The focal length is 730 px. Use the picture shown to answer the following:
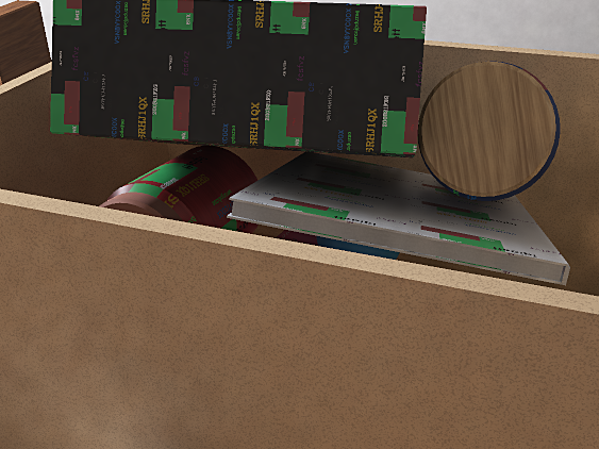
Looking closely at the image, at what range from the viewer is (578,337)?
0.825 feet

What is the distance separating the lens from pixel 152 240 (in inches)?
11.99

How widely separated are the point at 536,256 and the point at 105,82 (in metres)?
0.212

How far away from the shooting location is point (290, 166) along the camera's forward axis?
45.1cm

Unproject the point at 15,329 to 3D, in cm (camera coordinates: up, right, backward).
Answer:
(-5.3, -14.3, -36.9)

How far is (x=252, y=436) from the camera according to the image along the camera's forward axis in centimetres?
34.2

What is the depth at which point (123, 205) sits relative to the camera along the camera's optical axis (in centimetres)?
41.0

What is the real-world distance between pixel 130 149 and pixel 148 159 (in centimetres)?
2.9

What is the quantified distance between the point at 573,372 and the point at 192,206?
23.7cm

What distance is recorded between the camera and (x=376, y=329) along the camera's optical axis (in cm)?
28.3

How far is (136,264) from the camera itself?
0.315 m

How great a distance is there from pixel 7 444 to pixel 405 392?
0.258 meters

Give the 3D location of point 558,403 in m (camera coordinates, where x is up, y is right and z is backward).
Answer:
(-0.066, 0.096, -0.268)

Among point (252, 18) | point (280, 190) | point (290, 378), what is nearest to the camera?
point (290, 378)

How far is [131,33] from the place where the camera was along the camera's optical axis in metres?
0.343

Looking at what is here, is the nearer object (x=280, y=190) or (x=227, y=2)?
(x=227, y=2)
